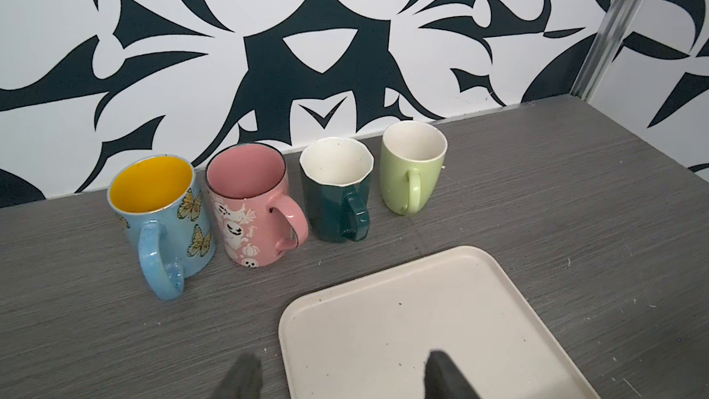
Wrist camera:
Q1. If the arms must not cross, with one working from the image's left and the other from its right, which object goes to the right arm, the pink mug near x=262, y=223 or the pale green mug near x=415, y=143?
A1. The pale green mug.

Q2. Which way should the camera turn, right or left, for the blue mug near x=155, y=193 to still be visible after whatever is at the centre of the current view has left the frame?
A2. Left.

Q3. If you rotated the image a full 360 degrees, which side of the pink mug near x=262, y=223 would the pale green mug near x=415, y=143 be on, left or right?
A3. Right.

